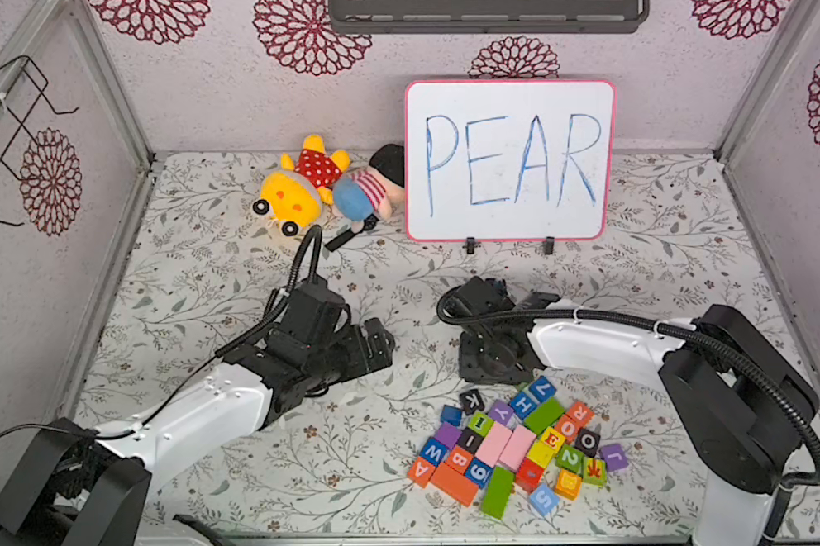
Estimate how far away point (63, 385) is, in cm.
98.3
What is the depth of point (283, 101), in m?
1.184
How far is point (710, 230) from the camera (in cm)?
112.5
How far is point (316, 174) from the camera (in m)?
1.130
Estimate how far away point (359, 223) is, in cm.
110.5
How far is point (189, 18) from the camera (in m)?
1.049
